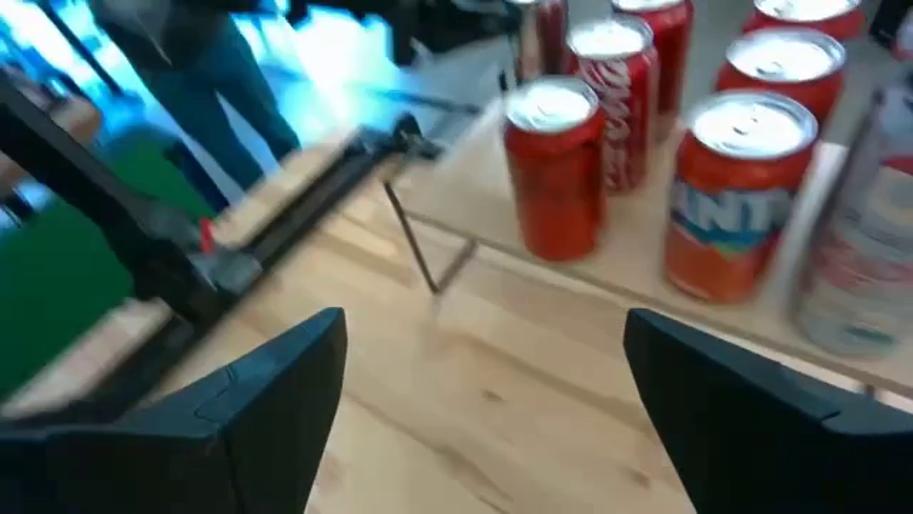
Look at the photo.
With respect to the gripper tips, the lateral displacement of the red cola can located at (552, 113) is five centimetres to the right.
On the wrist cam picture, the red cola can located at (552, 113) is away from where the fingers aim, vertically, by four centimetres up.
